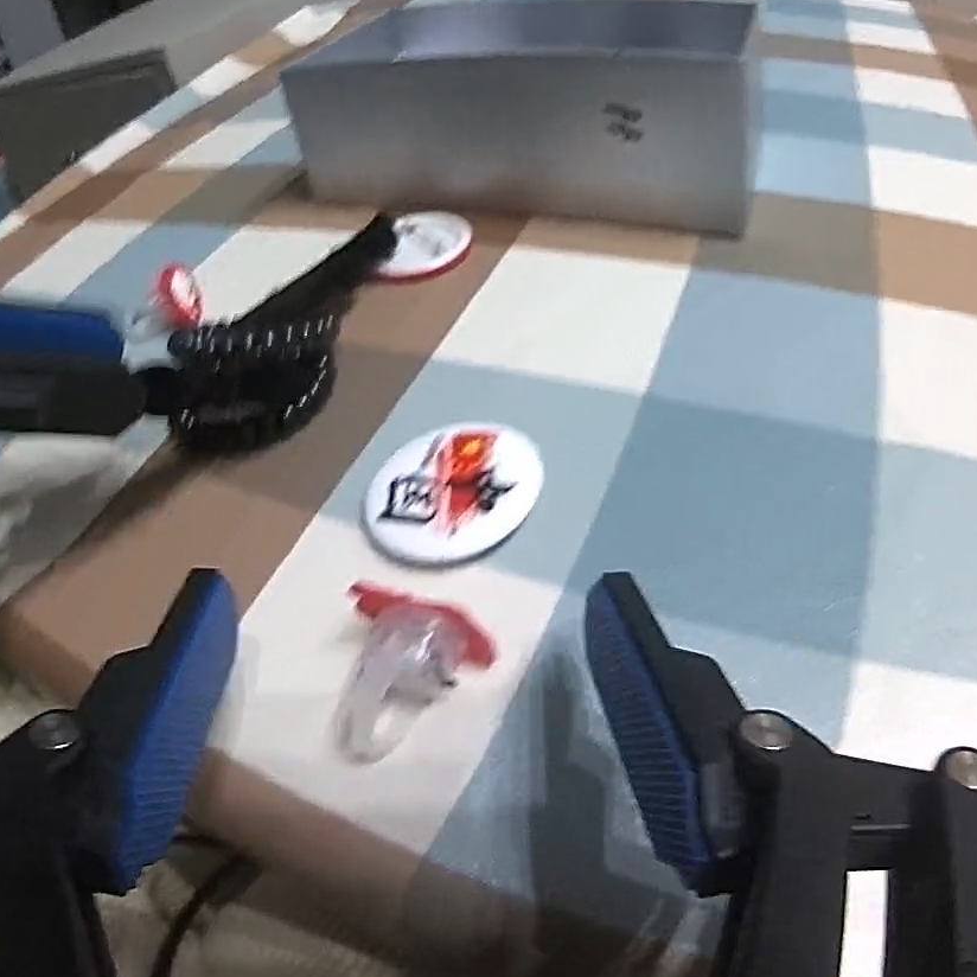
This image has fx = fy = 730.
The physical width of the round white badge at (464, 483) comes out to 4.3 centimeters.
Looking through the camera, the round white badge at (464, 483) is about 16.7 centimeters away.
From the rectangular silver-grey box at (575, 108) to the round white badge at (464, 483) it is 13.8 centimeters.
